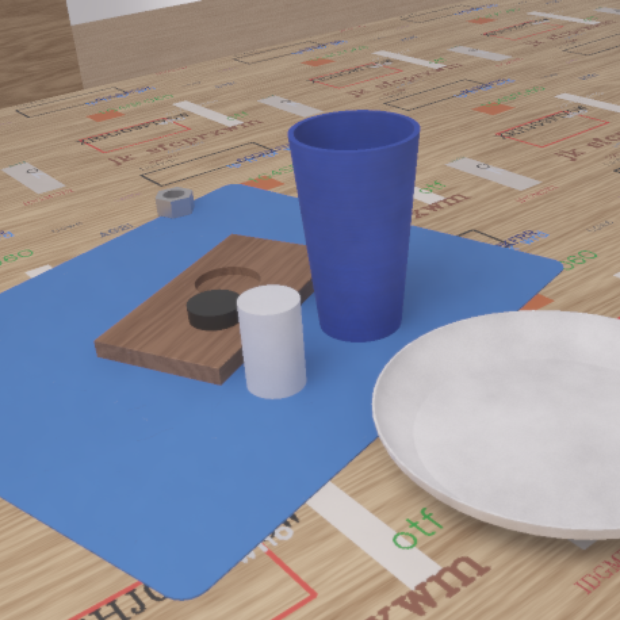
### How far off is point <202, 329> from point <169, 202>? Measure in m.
About 0.193 meters

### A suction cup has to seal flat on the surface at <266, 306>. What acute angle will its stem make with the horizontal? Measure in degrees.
About 90 degrees

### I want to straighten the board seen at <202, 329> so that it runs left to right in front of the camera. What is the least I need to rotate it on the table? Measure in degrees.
About 64 degrees

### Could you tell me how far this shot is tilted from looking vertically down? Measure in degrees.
About 61 degrees

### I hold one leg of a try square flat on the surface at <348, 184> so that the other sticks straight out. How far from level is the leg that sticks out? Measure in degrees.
About 5 degrees

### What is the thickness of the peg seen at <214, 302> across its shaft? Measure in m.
About 0.032 meters

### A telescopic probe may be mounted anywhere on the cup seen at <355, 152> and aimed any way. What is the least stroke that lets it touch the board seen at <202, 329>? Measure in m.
About 0.017 meters

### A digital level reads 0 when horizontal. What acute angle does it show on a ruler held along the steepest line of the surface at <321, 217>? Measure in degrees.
About 85 degrees

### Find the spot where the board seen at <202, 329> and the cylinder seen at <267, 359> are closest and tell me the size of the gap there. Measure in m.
About 0.010 meters

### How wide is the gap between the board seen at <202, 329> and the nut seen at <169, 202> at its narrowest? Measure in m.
About 0.073 meters

